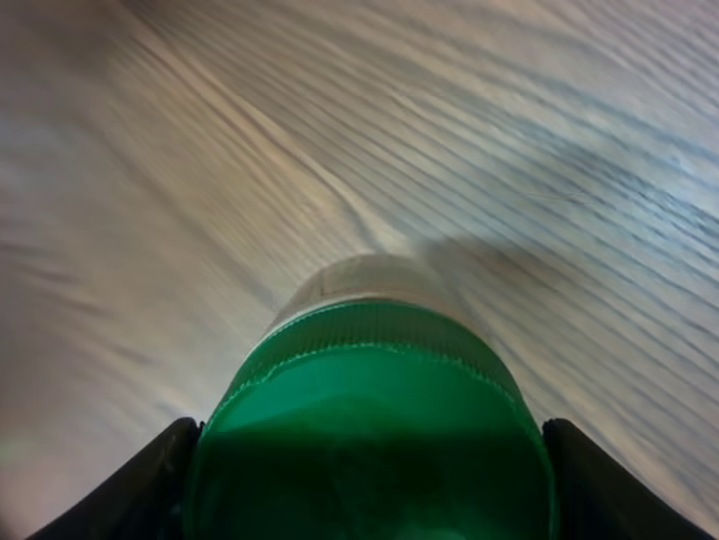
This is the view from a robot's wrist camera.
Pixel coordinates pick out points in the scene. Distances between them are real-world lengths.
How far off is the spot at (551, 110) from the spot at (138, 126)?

about 24 centimeters

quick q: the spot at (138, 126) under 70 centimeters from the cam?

yes

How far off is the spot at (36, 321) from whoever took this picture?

about 35 centimeters

